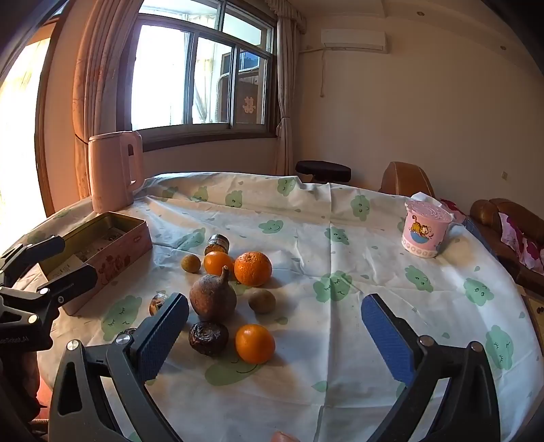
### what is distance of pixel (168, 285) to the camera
About 0.240 m from the camera.

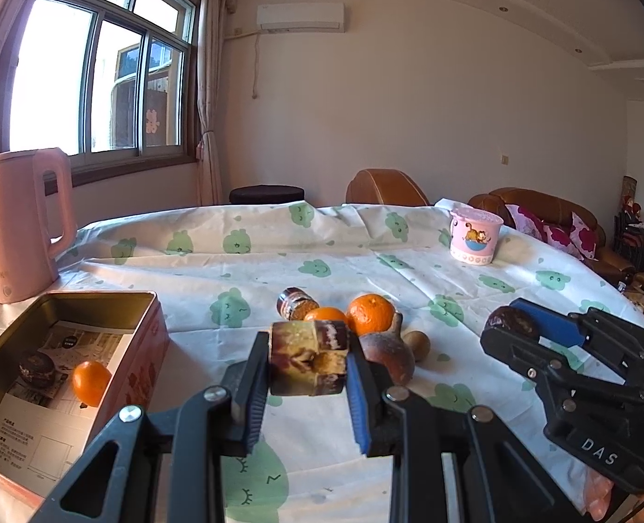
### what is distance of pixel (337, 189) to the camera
About 2.561 m from the camera.

